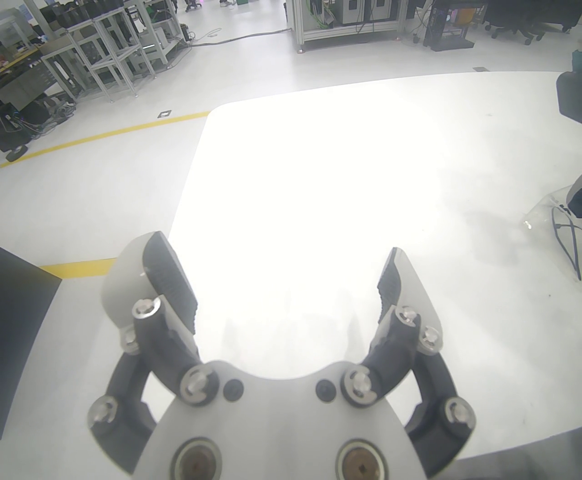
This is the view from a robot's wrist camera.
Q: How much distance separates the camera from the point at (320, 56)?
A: From the viewpoint of this photo, the point at (320, 56) is 235.7 centimetres away.
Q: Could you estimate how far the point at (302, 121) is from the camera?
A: Along the camera's viewing axis, the point at (302, 121) is 39.7 centimetres out.
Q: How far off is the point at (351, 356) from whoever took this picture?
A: The range from the camera to the point at (351, 356) is 17.8 centimetres.
